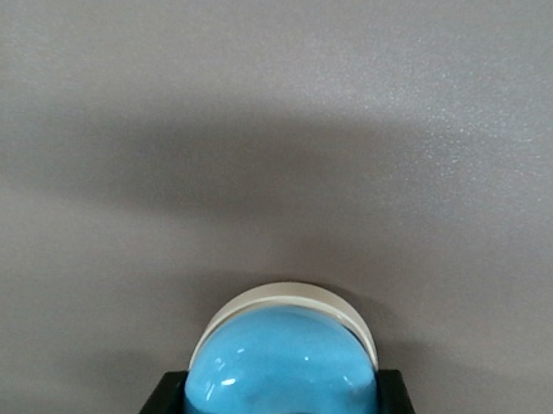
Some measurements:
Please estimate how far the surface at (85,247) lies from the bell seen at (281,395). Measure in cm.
8.8

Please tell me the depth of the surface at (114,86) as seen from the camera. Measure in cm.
16.2

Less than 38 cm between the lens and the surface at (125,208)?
Yes

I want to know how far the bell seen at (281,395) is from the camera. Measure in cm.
12.5

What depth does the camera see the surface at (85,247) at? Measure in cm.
17.0

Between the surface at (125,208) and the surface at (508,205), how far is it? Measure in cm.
12.5

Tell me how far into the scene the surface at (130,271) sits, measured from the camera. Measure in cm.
16.9

